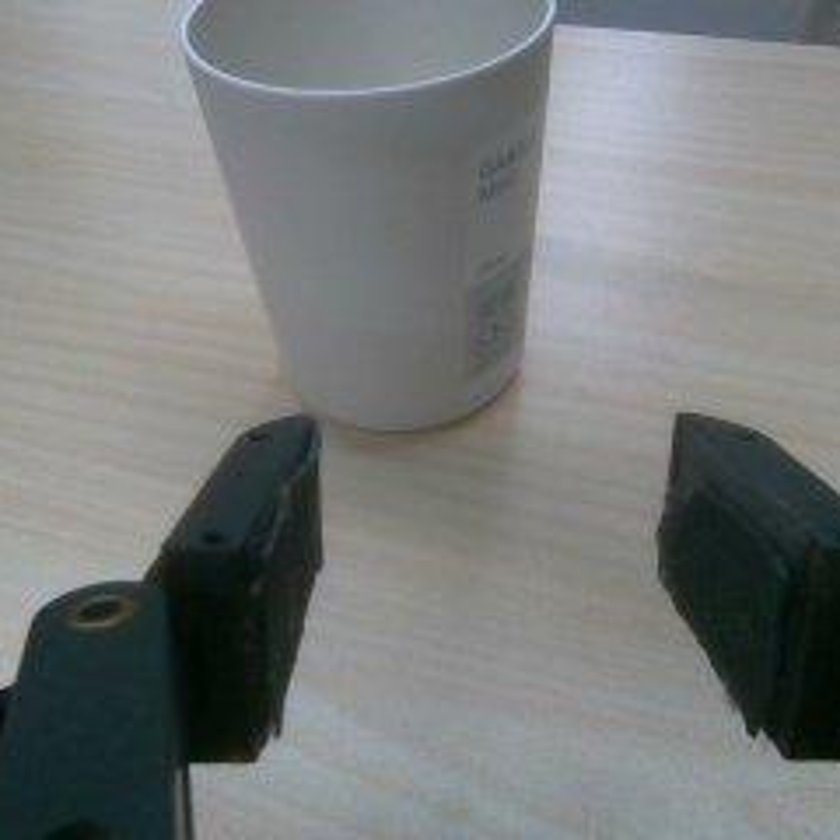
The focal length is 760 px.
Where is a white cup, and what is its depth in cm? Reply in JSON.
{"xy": [372, 96], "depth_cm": 13.3}
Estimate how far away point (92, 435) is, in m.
0.214
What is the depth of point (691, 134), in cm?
30.5
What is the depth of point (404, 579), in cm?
17.9
